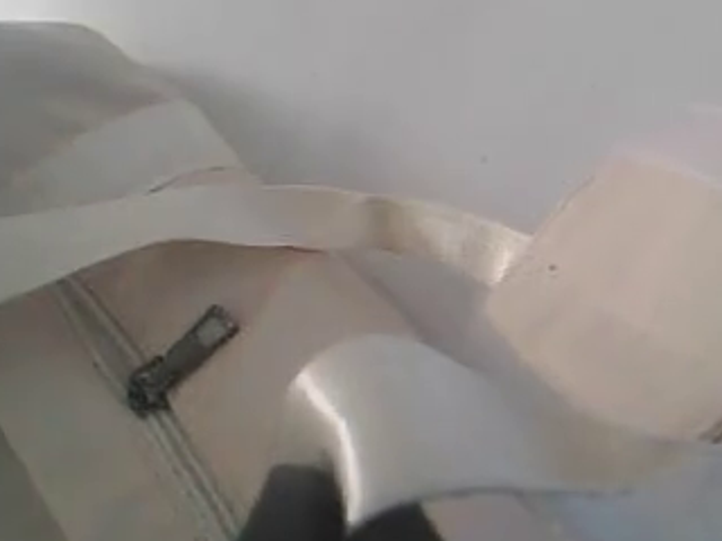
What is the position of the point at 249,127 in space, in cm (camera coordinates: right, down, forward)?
(-4.1, -5.3, 40.8)

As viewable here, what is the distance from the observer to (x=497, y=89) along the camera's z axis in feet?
1.168

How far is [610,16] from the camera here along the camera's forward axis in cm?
34.1

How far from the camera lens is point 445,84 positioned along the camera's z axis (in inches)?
14.43

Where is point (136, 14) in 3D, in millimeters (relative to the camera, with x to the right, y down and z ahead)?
(-92, -105, 451)

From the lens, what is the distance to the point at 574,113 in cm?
34.0

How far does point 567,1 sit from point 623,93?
38 millimetres

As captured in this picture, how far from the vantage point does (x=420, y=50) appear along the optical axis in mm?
375

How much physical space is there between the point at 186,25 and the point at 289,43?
0.053 m

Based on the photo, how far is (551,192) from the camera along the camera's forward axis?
34.0 cm

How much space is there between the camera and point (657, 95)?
0.327m

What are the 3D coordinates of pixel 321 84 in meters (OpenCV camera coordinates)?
(-0.014, -0.066, 0.394)

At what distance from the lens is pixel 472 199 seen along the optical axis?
1.160ft

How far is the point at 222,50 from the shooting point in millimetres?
422
